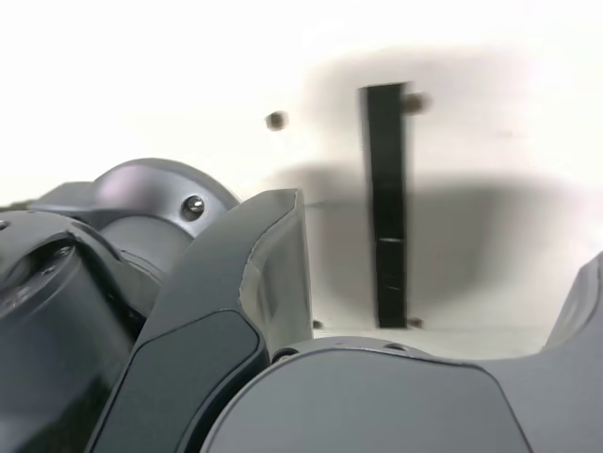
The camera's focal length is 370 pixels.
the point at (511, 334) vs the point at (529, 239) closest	point at (529, 239)
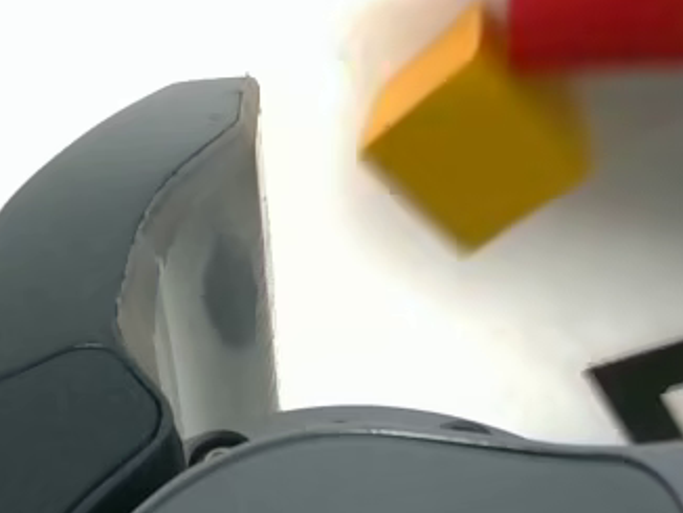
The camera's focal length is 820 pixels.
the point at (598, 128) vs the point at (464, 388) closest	point at (598, 128)
